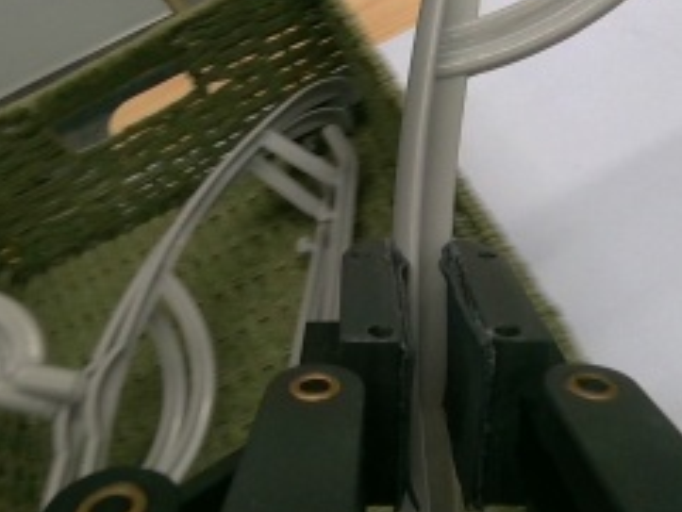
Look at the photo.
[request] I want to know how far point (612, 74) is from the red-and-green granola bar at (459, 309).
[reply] I can't find the red-and-green granola bar in this picture.
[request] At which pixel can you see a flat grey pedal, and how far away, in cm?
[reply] There isn't a flat grey pedal in this view.
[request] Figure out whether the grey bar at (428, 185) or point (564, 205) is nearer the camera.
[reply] the grey bar at (428, 185)
